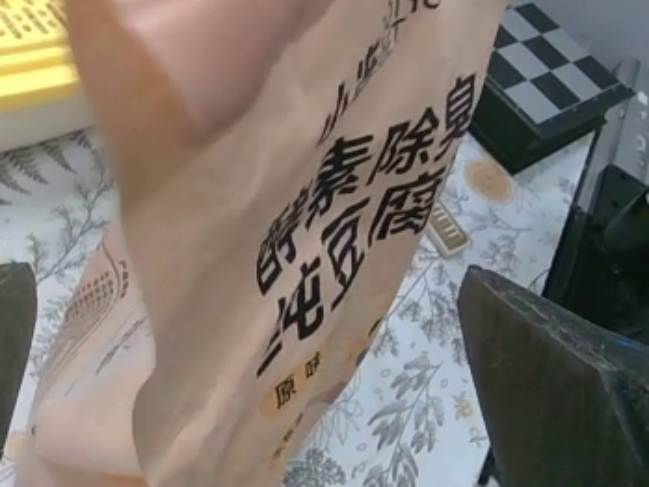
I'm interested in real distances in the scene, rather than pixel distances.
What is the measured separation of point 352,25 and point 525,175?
460mm

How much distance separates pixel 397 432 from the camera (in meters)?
0.396

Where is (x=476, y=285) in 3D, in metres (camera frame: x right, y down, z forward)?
(0.030, 0.008, 0.147)

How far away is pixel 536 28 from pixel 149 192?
60.6 centimetres

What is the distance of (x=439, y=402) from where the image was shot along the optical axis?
0.419m

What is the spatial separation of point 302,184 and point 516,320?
2.02 inches

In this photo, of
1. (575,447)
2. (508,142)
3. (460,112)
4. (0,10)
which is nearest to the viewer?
(575,447)

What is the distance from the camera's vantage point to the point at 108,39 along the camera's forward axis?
0.261 ft

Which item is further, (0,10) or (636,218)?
(636,218)

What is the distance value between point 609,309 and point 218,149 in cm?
46.2

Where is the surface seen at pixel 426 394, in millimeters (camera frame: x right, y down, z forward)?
(56, 83, 418)

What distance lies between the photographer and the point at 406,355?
0.427 metres

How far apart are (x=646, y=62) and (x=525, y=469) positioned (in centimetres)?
72.4

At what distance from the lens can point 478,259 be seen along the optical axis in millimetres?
498

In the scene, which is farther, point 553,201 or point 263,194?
point 553,201

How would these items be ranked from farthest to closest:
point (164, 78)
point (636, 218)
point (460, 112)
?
point (636, 218) > point (460, 112) > point (164, 78)

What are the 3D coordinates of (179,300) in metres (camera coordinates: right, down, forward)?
(-0.024, 0.009, 0.120)

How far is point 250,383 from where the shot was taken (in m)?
0.168

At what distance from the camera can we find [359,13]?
13.9 cm

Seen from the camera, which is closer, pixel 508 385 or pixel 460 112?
pixel 508 385

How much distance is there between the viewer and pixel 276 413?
0.642 ft

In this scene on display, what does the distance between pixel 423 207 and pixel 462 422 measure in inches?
8.63

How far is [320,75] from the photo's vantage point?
12.7 centimetres
